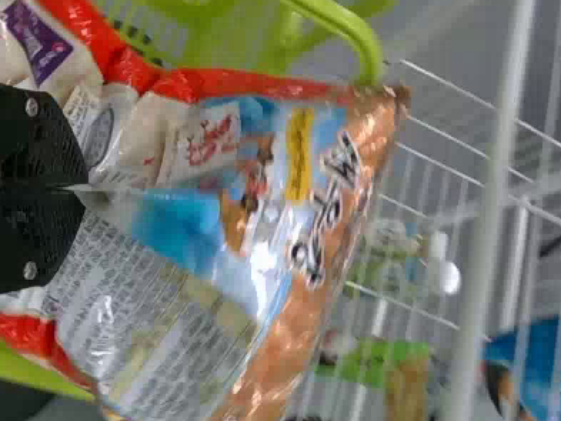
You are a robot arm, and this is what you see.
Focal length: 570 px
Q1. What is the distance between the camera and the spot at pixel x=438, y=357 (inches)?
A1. Close to 19.8 inches.

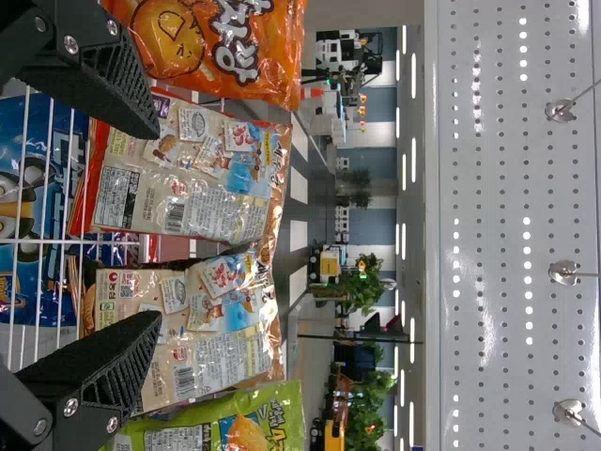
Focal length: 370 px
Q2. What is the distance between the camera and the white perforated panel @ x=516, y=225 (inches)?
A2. Close to 16.1 inches.

